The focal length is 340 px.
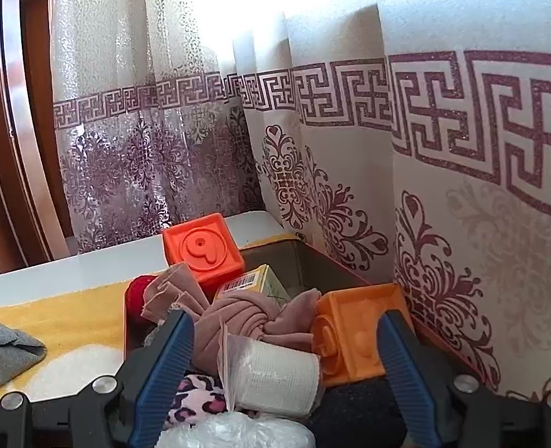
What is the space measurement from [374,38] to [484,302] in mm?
170

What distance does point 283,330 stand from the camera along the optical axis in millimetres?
196

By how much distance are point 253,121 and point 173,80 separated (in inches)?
6.08

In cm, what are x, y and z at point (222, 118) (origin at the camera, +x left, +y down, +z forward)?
(8.8, -17.1, 53.9)

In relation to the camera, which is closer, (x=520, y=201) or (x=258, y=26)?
(x=520, y=201)

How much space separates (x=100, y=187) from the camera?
565 mm

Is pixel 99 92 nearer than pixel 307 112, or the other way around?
pixel 307 112

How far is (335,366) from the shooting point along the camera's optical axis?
7.11 inches

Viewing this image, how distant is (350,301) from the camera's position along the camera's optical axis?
19.2cm

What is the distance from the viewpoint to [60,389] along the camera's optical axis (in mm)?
240

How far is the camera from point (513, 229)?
102 millimetres

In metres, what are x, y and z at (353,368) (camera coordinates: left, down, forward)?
(-0.042, 0.078, 0.171)

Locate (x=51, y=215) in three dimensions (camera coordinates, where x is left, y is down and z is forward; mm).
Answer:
(1139, -44, 1479)

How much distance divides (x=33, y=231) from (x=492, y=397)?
5.578 feet

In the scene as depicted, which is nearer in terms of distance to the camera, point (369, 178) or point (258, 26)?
point (369, 178)

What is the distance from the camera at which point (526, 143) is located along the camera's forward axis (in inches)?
3.30

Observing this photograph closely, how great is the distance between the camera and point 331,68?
0.752 feet

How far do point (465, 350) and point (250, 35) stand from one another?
390 millimetres

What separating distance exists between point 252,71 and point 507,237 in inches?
14.49

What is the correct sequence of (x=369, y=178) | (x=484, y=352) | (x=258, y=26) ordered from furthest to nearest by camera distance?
(x=258, y=26)
(x=369, y=178)
(x=484, y=352)

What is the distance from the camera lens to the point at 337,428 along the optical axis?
0.460 ft

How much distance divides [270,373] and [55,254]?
65.92 inches

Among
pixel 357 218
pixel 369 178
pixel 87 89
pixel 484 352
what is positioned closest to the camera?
pixel 484 352
